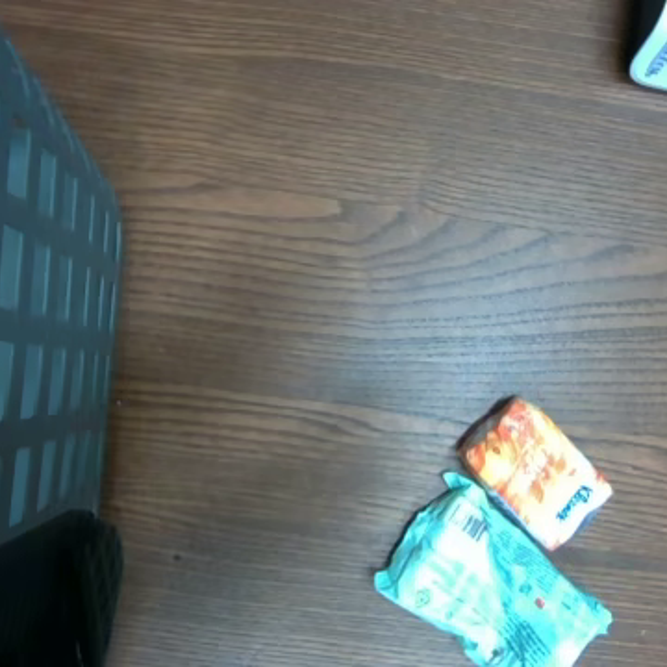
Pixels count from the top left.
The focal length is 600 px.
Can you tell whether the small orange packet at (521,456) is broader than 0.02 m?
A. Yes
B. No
A
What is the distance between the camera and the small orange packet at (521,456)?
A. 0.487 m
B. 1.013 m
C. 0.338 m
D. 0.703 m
C
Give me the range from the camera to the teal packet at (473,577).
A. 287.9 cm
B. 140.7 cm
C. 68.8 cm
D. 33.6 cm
D
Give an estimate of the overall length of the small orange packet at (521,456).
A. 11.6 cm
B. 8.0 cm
B
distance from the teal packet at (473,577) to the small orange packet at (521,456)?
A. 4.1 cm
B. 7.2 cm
B
